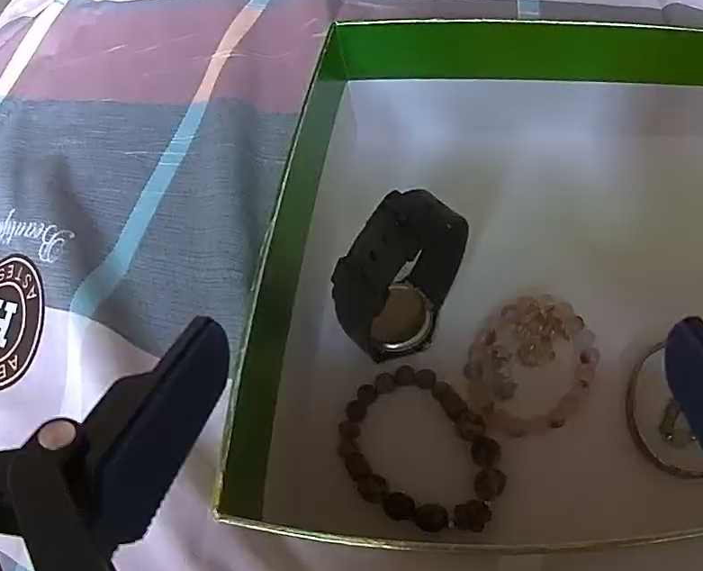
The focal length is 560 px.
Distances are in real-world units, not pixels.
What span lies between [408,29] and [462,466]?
0.597ft

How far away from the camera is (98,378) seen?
234mm

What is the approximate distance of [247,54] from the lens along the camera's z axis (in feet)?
1.10

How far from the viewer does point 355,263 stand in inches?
7.25

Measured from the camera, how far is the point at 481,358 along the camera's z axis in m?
0.22

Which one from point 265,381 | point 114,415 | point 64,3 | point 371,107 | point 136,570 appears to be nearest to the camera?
point 114,415

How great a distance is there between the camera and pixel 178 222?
0.28m

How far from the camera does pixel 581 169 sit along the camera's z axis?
0.25 metres

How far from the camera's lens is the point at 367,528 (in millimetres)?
196

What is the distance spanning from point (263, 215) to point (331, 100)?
70 mm

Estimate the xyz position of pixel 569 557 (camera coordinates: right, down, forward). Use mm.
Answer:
(73, 105, 176)

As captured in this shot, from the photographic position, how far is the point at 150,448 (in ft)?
0.26

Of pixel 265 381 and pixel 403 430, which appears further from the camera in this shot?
pixel 403 430

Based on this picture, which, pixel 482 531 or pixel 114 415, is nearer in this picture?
pixel 114 415

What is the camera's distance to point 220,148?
0.30m

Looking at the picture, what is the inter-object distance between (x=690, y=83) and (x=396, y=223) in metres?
0.17

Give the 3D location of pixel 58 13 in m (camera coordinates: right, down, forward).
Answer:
(-0.271, -0.217, 0.398)

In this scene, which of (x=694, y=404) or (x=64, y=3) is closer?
(x=694, y=404)

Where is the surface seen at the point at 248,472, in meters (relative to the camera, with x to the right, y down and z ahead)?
(-0.032, 0.058, 0.161)

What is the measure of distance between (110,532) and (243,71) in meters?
0.31

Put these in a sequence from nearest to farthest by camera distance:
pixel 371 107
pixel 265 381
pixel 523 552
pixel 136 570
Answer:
pixel 523 552
pixel 265 381
pixel 136 570
pixel 371 107

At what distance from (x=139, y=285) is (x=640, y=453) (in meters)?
0.24

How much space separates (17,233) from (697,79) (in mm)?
382
